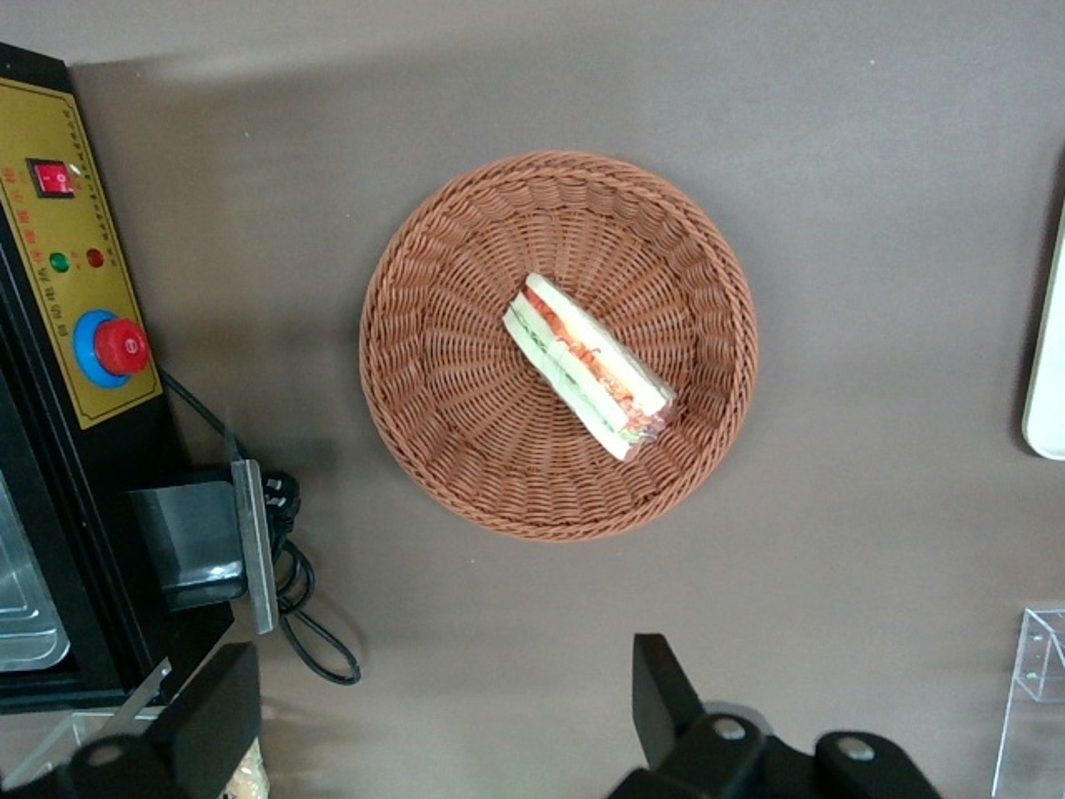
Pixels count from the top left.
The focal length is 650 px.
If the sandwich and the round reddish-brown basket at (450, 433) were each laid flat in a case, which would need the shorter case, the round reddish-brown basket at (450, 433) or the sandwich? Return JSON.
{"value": "the sandwich"}
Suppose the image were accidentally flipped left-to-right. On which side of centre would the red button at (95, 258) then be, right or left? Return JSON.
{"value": "right"}
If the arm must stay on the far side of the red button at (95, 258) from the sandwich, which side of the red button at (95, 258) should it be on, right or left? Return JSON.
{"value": "left"}
